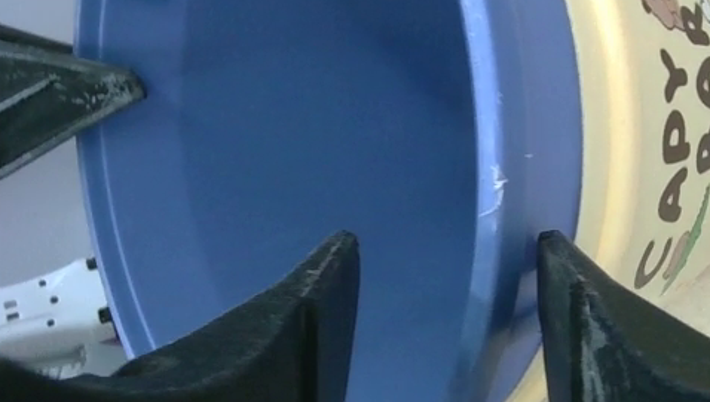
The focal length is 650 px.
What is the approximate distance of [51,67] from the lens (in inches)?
10.97

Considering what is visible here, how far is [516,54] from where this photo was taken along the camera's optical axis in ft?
0.424

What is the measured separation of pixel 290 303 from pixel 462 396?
2.29 inches

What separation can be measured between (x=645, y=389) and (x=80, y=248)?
3.086ft

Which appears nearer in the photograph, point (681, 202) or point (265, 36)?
point (681, 202)

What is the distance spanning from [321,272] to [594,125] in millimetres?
81

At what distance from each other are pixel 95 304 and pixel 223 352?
529 mm

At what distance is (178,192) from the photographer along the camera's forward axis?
0.309m

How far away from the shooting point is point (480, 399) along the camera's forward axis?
141 millimetres

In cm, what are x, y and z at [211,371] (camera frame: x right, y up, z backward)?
(-1.5, -1.9, -7.4)

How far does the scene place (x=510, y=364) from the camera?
0.490 feet

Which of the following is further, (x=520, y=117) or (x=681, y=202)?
(x=681, y=202)

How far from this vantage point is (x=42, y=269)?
2.933 feet

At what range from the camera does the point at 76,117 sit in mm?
288

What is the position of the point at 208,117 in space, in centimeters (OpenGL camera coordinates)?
(-6.6, 3.9, -30.8)

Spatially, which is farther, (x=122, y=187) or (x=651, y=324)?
(x=122, y=187)

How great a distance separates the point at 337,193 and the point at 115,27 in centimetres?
11.8

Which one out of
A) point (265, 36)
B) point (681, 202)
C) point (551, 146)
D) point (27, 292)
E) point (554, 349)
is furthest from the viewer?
point (27, 292)

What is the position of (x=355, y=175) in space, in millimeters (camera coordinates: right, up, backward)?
(1, 12, -304)

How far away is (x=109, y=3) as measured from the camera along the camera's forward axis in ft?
0.930

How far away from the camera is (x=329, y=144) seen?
0.306m

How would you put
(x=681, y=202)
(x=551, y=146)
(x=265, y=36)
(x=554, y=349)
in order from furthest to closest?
(x=265, y=36)
(x=681, y=202)
(x=551, y=146)
(x=554, y=349)

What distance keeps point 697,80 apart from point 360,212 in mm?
160
